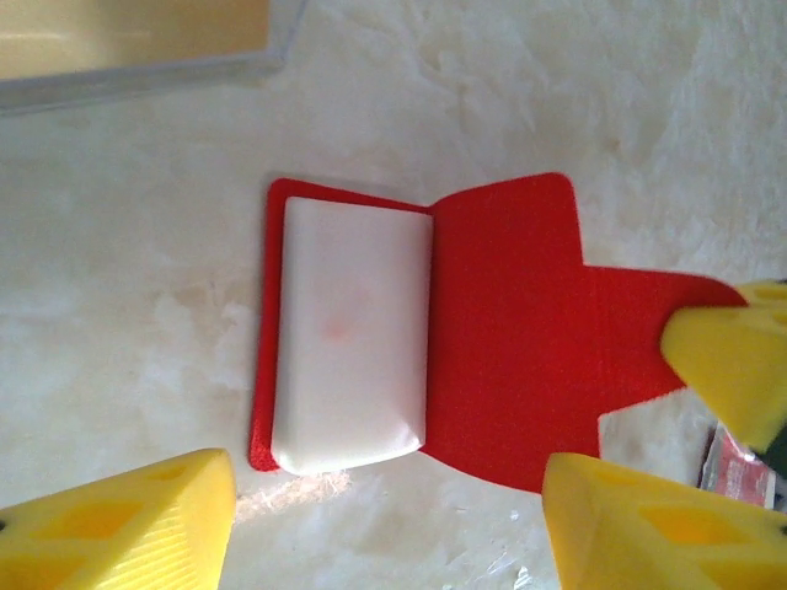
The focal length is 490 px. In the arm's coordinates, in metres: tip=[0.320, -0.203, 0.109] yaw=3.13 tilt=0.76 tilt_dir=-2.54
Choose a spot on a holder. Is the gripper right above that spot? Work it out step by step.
Holder: pixel (504, 332)
Where the gripper would land: (222, 387)
Offset right in the image ≈ 0.079 m
Offset up in the image ≈ 0.019 m
Image right, in the arm's axes = (cos(yaw), sin(yaw)) = (cos(3.13), sin(3.13)) = (-1.000, 0.012)
Image up, in the arm's axes = (-sin(yaw), cos(yaw)) = (-0.012, -1.000)
Move = offset right × image right + offset up × image up = 0.079 × (-1.000, 0.012) + 0.019 × (-0.012, -1.000) = (-0.079, -0.018) m
Goal = tip + move = (0.320, -0.203) + (-0.079, -0.018) = (0.241, -0.221) m
Length of the move = √((-0.079)² + (-0.018)²) = 0.081 m
Lined up (within 0.02 m)? 0.081 ≥ 0.02, so no
